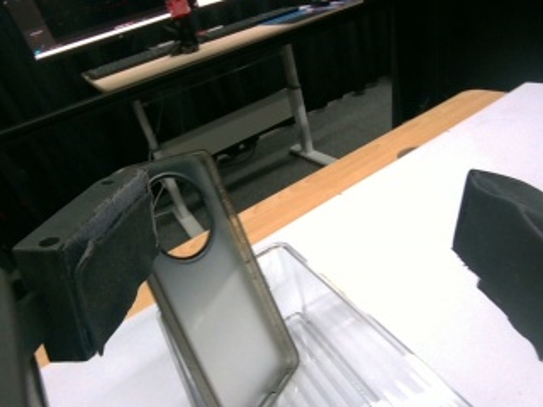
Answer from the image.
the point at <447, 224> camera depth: 35 cm
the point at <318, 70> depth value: 238 cm
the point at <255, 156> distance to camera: 217 cm
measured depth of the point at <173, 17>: 117 cm
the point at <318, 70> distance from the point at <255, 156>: 74 cm
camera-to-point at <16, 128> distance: 86 cm
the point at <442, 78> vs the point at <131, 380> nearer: The point at <131, 380>
